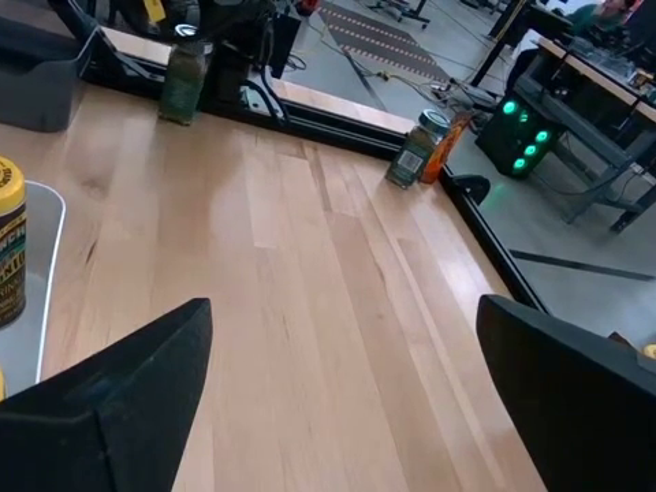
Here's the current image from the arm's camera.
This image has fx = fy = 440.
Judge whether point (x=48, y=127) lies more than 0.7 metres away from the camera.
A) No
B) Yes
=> A
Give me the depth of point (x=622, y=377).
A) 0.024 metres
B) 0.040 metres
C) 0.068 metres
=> C
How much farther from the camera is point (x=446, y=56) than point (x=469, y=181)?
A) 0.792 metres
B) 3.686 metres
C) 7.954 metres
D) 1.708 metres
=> B
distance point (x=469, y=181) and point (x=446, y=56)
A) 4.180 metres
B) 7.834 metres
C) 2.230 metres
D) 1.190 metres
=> A
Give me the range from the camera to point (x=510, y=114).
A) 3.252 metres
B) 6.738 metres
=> A
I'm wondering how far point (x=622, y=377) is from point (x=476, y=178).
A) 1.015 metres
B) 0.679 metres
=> B
